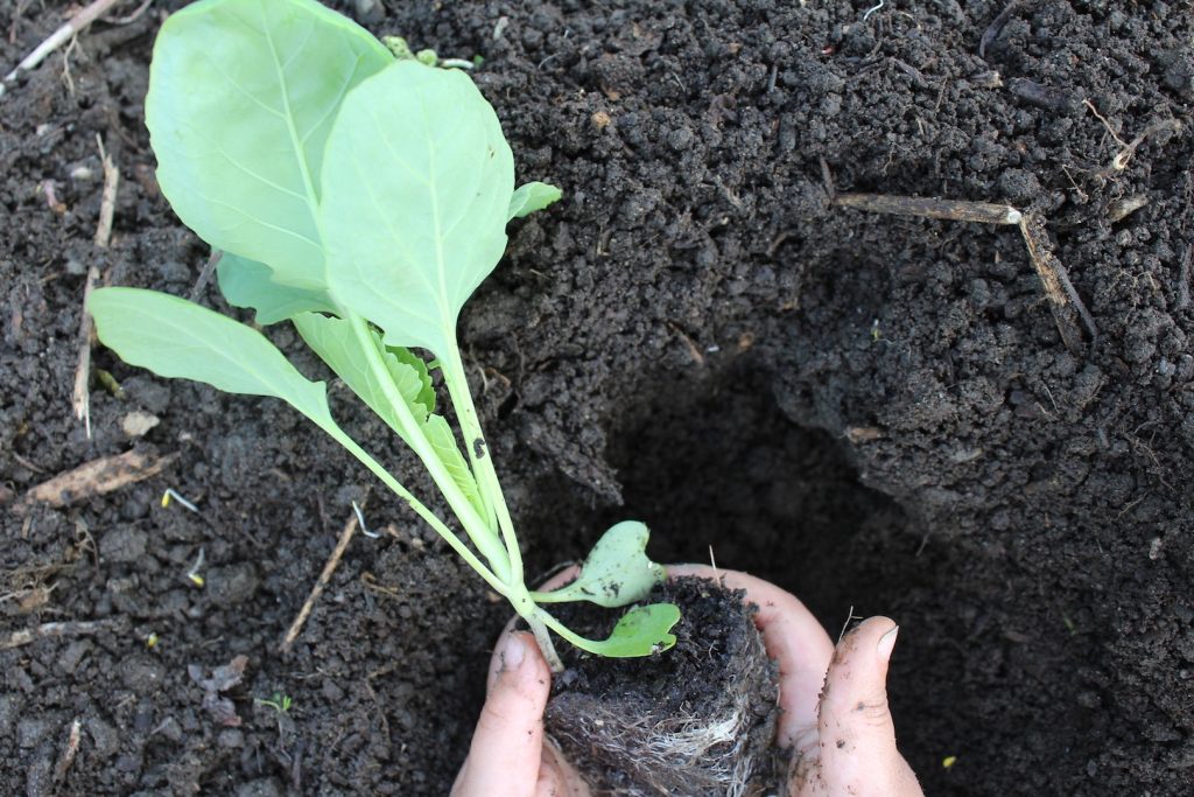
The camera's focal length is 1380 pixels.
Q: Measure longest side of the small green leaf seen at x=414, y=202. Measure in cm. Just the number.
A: 7.8
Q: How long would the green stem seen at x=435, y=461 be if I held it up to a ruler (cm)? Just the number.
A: 10.1
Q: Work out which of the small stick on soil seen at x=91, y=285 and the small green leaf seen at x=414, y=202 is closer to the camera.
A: small green leaf
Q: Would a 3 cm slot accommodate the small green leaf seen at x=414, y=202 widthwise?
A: nope
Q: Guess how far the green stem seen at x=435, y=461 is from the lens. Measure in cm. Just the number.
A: 43.1
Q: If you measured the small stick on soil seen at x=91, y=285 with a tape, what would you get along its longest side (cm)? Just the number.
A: 10.8
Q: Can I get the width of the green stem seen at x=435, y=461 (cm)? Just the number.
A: 0.4
